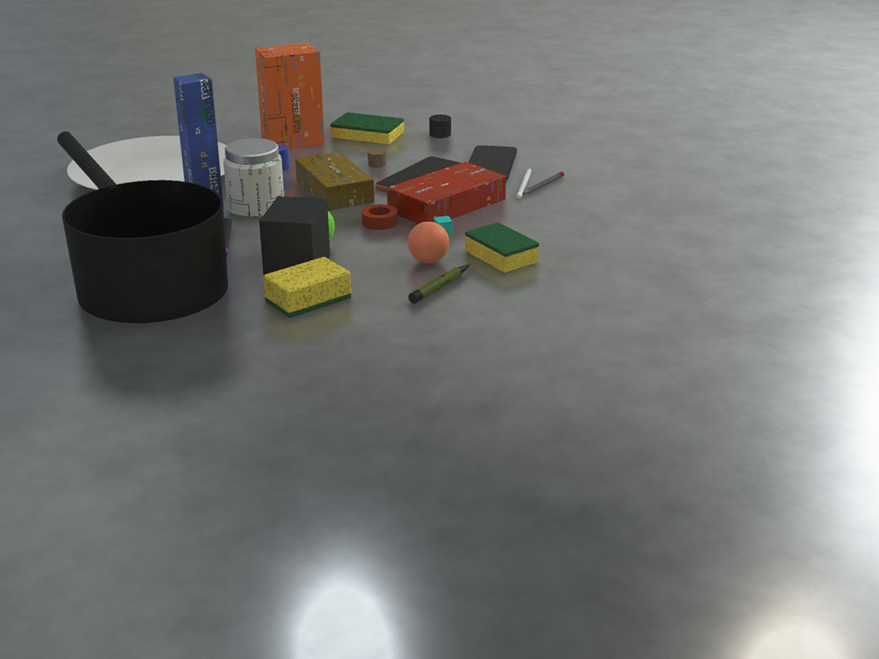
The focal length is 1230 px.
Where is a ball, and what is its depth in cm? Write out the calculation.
Location: (428, 242)
Endpoints: (428, 222), (428, 263)
Size in pixels = 263 - 222 = 41 px
Real size ~ 5.5 cm
Distance from the camera = focal length * real size / size in pixels = 1230 * 5.5 / 41 = 165.0 cm
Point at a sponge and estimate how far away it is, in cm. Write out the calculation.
Location: (502, 247)
Endpoints: (467, 230), (533, 263)
Size in pixels = sqrt((533 - 467)**2 + (263 - 230)**2) = 74 px
Real size ~ 10.4 cm
Distance from the camera = focal length * real size / size in pixels = 1230 * 10.4 / 74 = 172.9 cm
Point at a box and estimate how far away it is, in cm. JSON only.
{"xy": [335, 180], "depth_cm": 186.6}
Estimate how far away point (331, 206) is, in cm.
185.9
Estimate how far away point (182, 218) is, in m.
1.672
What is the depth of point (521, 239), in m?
1.685
